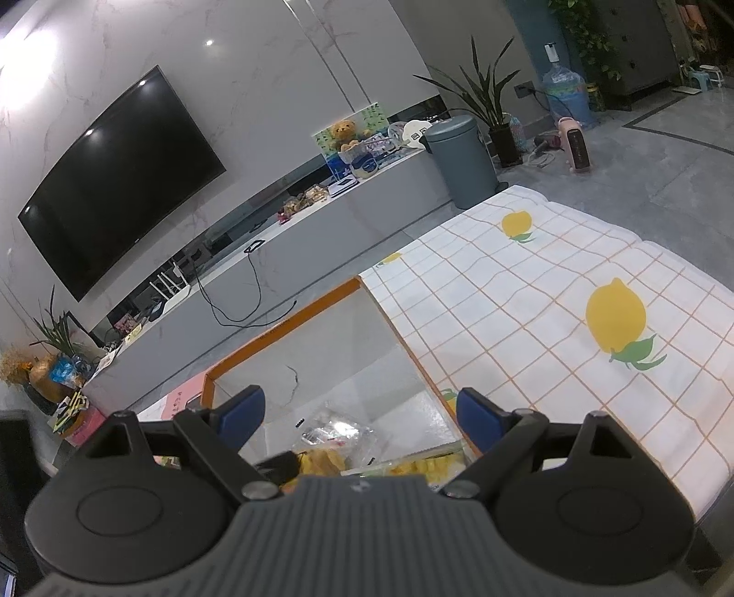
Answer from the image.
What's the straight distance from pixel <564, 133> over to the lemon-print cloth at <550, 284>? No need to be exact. It comes to 4 feet.
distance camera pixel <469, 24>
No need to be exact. 5 feet.
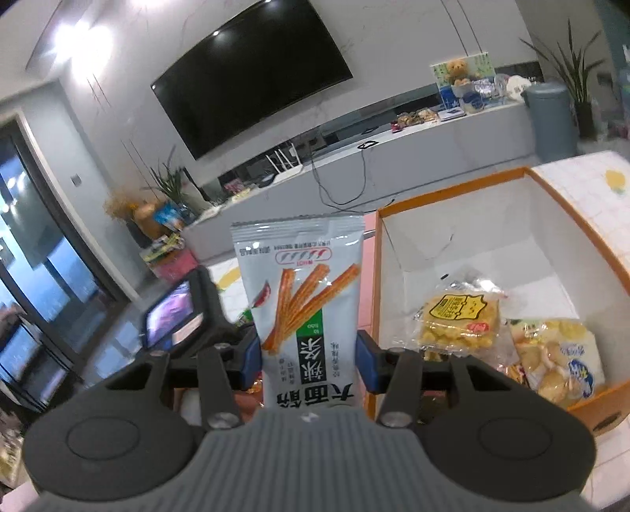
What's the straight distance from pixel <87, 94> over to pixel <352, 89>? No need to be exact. It comes to 7 feet.
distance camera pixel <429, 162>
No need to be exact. 5 feet.
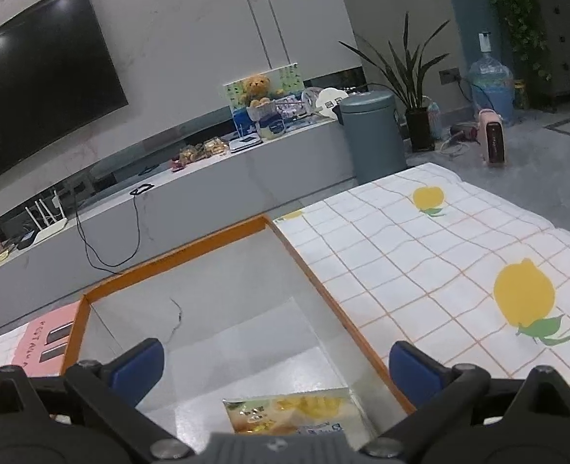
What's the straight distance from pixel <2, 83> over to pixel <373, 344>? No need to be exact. It comes to 6 feet.
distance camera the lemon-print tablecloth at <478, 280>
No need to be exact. 1 foot.
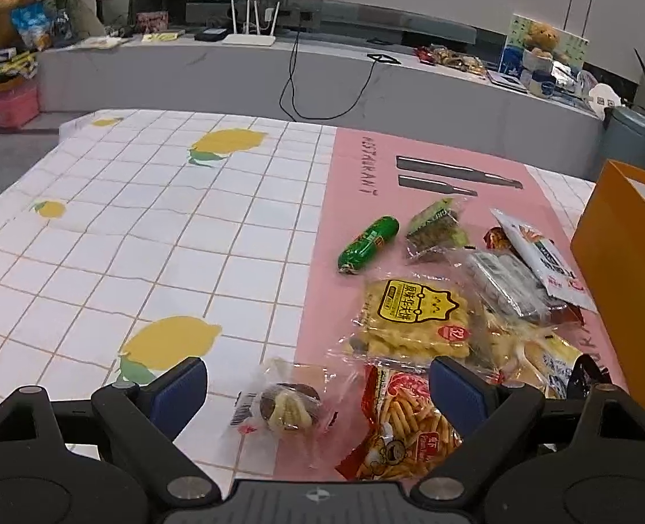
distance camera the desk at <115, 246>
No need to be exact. 1 foot.
